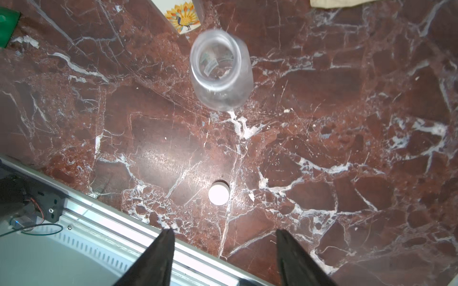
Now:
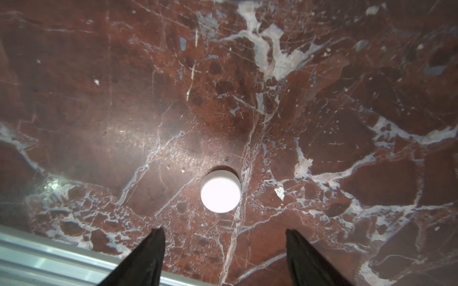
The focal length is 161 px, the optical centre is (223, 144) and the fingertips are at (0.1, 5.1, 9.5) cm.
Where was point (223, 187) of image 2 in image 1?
[220, 191]
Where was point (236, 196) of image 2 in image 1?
[227, 197]
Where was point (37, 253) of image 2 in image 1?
[121, 223]
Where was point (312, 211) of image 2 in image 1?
[271, 210]
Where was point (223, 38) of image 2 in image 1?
[220, 121]
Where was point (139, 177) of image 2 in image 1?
[178, 183]
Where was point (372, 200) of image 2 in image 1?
[307, 205]
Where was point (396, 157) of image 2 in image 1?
[315, 180]
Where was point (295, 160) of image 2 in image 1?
[258, 178]
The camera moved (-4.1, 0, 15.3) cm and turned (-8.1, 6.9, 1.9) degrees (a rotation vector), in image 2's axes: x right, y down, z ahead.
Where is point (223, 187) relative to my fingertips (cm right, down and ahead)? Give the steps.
Match in image 1: (220, 191)
Lens distortion: small
Without the rotation = (220, 191) rotated by (8.1, -6.9, -1.9) degrees = (202, 168)
Disparity in x = 202 - 223 = -21 px
Pixels from centre = 202 - 223 = -21 px
Depth = (focal length * move right - pixels from centre * move ahead) / disparity = (161 * (-4.1) - (-21) * 15.3) / (-21) = (-660.1 - (-321.3)) / (-21) = -338.8 / (-21) = 16.1 cm
Right of the camera: about 0.0 cm
Down from the camera: about 4.0 cm
From the fingertips = (right, down, depth) - fingertips = (0.0, 4.0, 16.1) - (0.1, 5.1, 9.5) = (-0.1, -1.1, 6.6) cm
If I closed now, would that point be between the fingertips? no
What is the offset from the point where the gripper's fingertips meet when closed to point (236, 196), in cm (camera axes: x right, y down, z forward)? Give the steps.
Match in image 1: (227, 197)
Lens distortion: small
Without the rotation = (227, 197) rotated by (8.1, -6.9, -1.9) degrees = (209, 173)
Disparity in x = 209 - 236 = -27 px
Pixels from centre = 209 - 223 = -14 px
Depth = (focal length * move right - pixels from centre * move ahead) / disparity = (161 * (-4.1) - (-14) * 15.3) / (-27) = (-660.1 - (-214.2)) / (-27) = -445.9 / (-27) = 16.5 cm
Right of the camera: about 1.3 cm
Down from the camera: about 5.0 cm
From the fingertips = (right, down, depth) - fingertips = (1.3, 5.0, 16.5) - (0.1, 5.1, 9.5) = (1.2, -0.1, 7.0) cm
If I closed now, would that point be between the fingertips? no
